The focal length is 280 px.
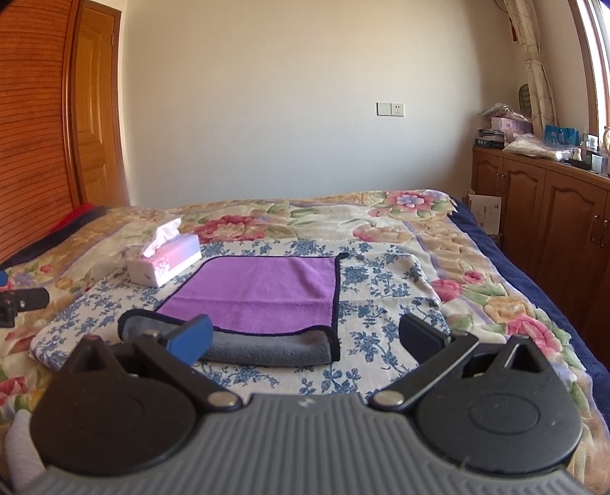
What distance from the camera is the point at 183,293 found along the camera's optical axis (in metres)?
0.417

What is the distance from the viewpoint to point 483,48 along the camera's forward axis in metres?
1.152

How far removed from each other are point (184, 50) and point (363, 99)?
1.161 metres

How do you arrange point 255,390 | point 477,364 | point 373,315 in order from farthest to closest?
point 373,315 → point 255,390 → point 477,364

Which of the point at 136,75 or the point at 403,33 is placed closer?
the point at 403,33

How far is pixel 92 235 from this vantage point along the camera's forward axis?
69.1 cm

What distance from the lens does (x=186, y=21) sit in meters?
1.233

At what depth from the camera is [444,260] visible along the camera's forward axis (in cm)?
52.6

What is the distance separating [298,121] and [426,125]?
741 millimetres

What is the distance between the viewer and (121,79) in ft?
4.489

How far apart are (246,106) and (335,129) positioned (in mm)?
533

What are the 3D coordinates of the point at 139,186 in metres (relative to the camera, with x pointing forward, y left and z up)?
(1.704, 1.180, 0.442)

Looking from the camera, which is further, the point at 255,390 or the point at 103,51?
the point at 103,51

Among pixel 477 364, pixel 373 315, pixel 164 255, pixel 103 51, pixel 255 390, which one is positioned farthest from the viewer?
pixel 103 51

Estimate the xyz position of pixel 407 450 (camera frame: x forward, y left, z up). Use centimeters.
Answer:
(3.9, -1.8, -3.7)

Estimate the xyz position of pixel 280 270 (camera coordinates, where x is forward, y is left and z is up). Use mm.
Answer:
(484, 45, -37)

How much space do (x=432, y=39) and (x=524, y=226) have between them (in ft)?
3.894

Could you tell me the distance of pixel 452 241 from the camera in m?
0.614

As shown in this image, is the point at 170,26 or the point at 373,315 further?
the point at 170,26

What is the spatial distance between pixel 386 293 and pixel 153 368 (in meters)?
0.375

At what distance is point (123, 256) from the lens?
2.054ft

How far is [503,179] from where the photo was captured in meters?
1.136

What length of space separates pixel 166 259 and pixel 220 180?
130.9 centimetres
